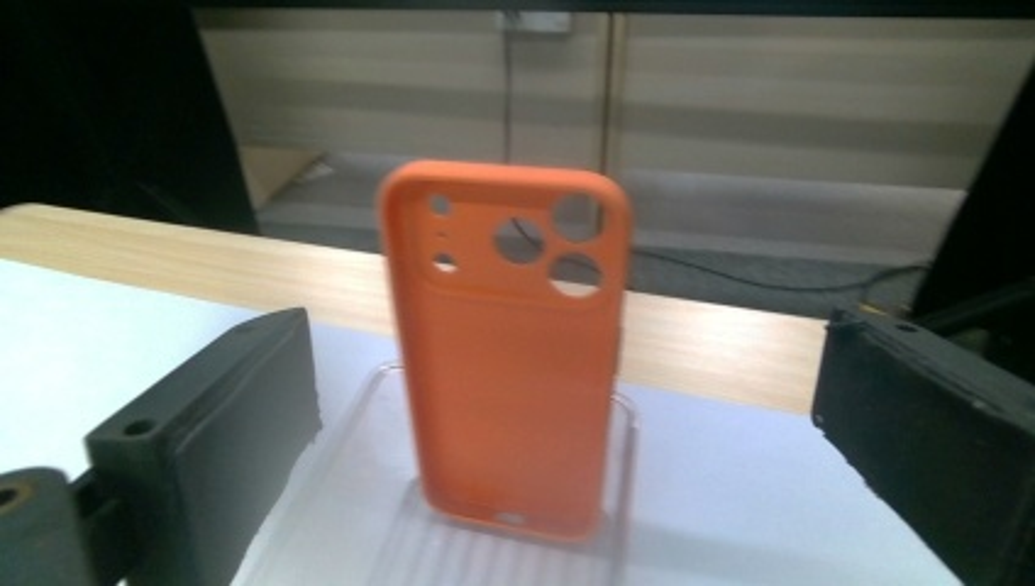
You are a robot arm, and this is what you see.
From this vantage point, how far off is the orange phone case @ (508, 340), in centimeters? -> 18.2 centimeters
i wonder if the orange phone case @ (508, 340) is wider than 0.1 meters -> No
